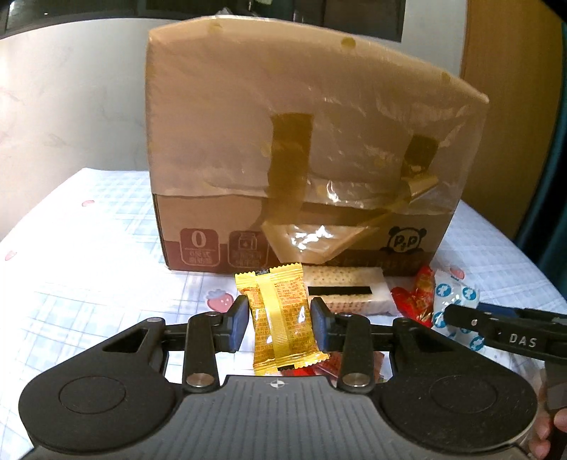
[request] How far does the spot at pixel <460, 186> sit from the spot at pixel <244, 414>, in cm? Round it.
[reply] 26 cm.
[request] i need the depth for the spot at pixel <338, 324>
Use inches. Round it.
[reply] 4 in.
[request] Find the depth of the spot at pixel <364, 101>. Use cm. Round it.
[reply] 16 cm.
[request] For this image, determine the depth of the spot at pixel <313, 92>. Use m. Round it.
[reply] 0.16 m.
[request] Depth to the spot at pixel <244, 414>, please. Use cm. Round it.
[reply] 5 cm.
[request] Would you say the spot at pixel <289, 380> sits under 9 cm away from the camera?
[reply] Yes.
